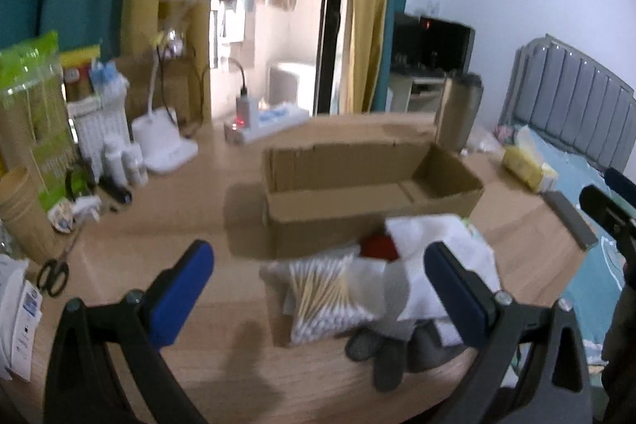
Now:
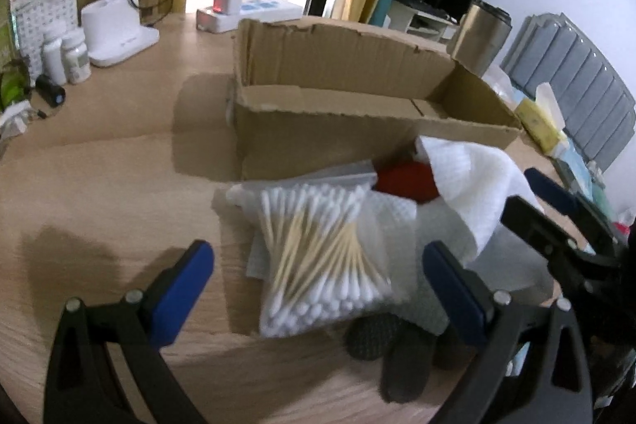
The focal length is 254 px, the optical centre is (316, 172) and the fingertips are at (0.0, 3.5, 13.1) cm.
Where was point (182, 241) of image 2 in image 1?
[240, 297]
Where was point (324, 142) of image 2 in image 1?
[325, 233]
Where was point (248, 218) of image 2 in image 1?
[282, 280]
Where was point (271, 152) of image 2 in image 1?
[293, 242]
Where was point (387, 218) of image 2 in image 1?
[366, 272]
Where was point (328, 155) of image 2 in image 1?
[328, 240]
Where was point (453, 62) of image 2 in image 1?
[428, 145]
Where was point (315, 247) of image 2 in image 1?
[320, 292]
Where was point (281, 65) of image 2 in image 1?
[294, 176]
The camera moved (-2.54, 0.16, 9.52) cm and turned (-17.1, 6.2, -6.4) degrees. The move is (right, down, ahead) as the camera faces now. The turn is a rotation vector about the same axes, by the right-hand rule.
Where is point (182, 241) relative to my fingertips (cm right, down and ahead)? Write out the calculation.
Same point in image 1: (240, 297)
Lens distortion: too large to triangulate
Depth by eye ≈ 12.5 cm
Right of the camera ≈ -7.6 cm
Down from the camera ≈ 3.9 cm
Offset = (right, down, depth) - fingertips = (-7.6, 3.9, 12.5) - (0.0, 3.5, 13.1) = (-7.6, 0.4, -0.6) cm
Between the fingers? no
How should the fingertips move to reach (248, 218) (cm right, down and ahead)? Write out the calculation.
Same point in image 1: (282, 280)
Lens distortion: too large to triangulate
Depth by eye ≈ 13.2 cm
Right of the camera ≈ -3.7 cm
Down from the camera ≈ 2.5 cm
Offset = (right, down, depth) - fingertips = (-3.7, 2.5, 13.2) - (0.0, 3.5, 13.1) = (-3.7, -1.0, 0.1) cm
Between the fingers? maybe
